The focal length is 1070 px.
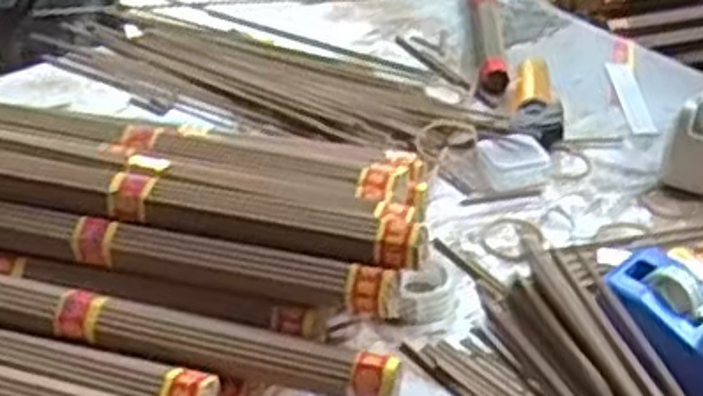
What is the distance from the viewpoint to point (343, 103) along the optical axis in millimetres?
845

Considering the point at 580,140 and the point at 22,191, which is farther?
the point at 580,140

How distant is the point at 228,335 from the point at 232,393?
29 millimetres

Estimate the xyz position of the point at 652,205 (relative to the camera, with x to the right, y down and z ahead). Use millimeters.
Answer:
(213, 5, 747)

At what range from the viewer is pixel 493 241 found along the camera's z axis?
71.4cm

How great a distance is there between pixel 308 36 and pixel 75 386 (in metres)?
0.527

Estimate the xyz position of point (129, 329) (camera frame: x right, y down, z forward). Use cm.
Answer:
(-11.0, 6.6, 54.6)

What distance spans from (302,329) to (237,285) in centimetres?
4.1

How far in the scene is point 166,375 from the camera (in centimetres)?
52.4

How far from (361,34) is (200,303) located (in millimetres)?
483

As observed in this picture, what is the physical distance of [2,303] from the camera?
0.559 metres

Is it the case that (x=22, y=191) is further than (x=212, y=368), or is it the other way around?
(x=22, y=191)

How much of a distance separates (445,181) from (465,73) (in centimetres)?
17.2

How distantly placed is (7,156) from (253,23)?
427mm

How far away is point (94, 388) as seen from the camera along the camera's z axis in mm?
521

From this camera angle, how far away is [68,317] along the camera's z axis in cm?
54.8

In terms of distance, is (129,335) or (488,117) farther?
(488,117)

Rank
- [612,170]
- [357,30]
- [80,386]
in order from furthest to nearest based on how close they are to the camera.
1. [357,30]
2. [612,170]
3. [80,386]

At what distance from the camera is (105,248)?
0.565 metres

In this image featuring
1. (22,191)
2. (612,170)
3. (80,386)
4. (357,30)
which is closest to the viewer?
(80,386)

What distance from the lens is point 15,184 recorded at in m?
0.588

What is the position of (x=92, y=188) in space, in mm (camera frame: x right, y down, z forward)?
(-134, -4, 576)

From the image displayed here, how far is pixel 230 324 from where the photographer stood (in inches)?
21.38
